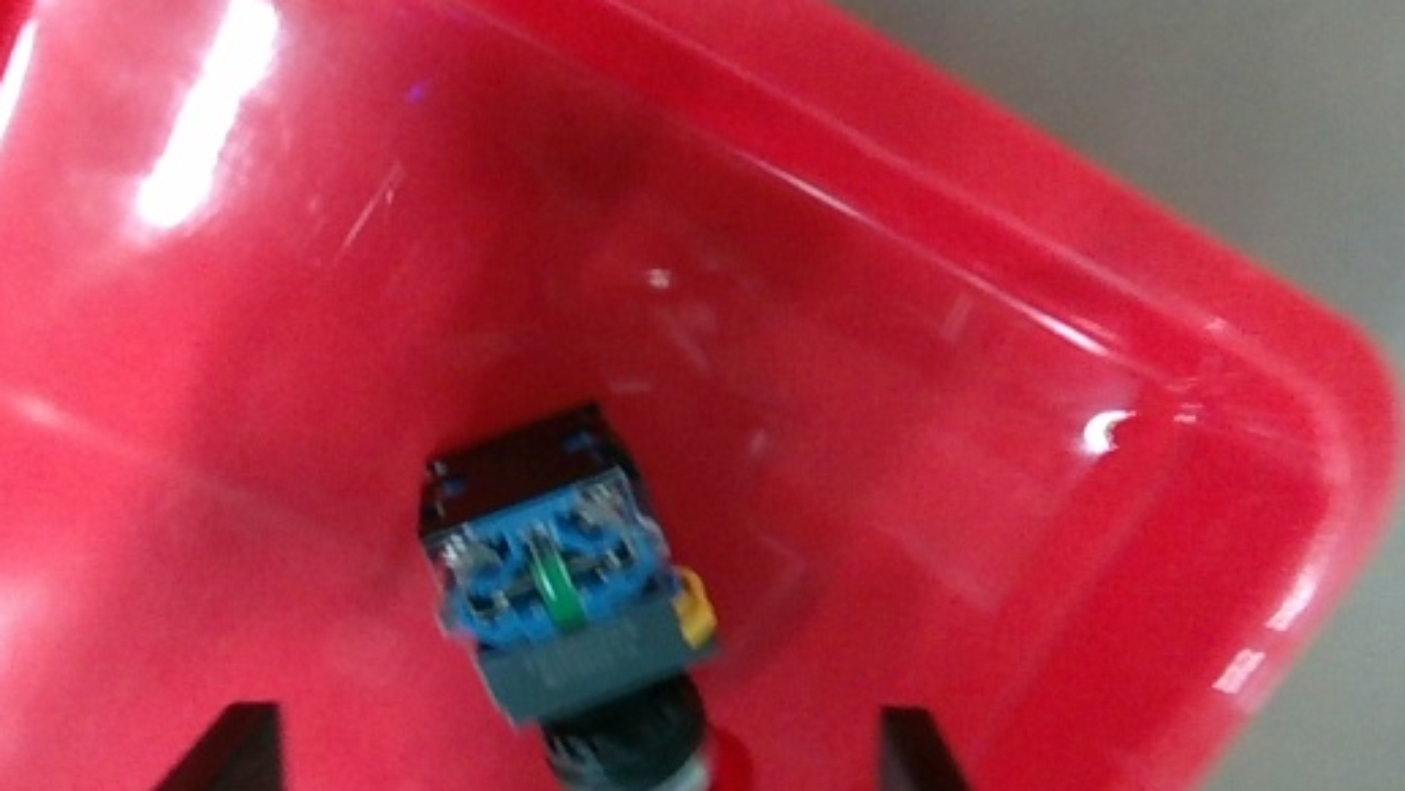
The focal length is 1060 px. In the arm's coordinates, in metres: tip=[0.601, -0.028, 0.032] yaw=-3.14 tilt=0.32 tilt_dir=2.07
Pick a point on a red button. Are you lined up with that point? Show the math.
Red button: at (572, 612)
Where the gripper would land: (581, 715)
Gap right in the image ≈ -0.001 m
Gap up in the image ≈ 0.020 m
Image right, in the arm's axes = (cos(yaw), sin(yaw)) = (cos(-3.14), sin(-3.14)) = (-1.000, -0.002)
Image up, in the arm's axes = (-sin(yaw), cos(yaw)) = (0.002, -1.000)
Move = gap right · image right + gap up · image up = -0.001 · (-1.000, -0.002) + 0.020 · (0.002, -1.000) = (0.001, -0.020) m
New position = tip + move = (0.601, -0.028) + (0.001, -0.020) = (0.602, -0.048) m
Distance to move = √(0.001² + (-0.020)²) = 0.02002 m
Lined up (within 0.02 m)? 0.02002 ≥ 0.02, so no
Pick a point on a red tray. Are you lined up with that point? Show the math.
Red tray: at (17, 379)
Where the gripper would land: (581, 715)
Gap right in the image ≈ -0.085 m
Gap up in the image ≈ 0.053 m
Image right, in the arm's axes = (cos(yaw), sin(yaw)) = (cos(-3.14), sin(-3.14)) = (-1.000, -0.002)
Image up, in the arm's axes = (-sin(yaw), cos(yaw)) = (0.002, -1.000)
Move = gap right · image right + gap up · image up = -0.085 · (-1.000, -0.002) + 0.053 · (0.002, -1.000) = (0.085, -0.053) m
New position = tip + move = (0.601, -0.028) + (0.085, -0.053) = (0.686, -0.081) m
Distance to move = √(0.085² + (-0.053)²) = 0.100 m
Lined up (within 0.02 m)? 0.100 ≥ 0.02, so no
